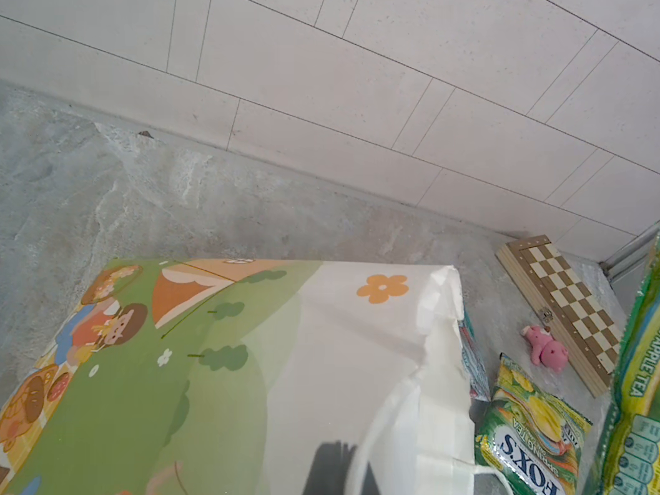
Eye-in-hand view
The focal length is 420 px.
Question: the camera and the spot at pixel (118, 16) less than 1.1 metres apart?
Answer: Yes.

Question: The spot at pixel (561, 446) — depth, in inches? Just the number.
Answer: 21.1

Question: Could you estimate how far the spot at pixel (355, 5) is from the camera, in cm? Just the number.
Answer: 48.2

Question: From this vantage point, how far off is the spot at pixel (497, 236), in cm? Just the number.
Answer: 76.6

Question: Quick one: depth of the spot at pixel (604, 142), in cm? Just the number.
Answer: 64.8

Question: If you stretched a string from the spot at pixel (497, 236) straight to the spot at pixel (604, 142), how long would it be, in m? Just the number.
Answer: 0.220

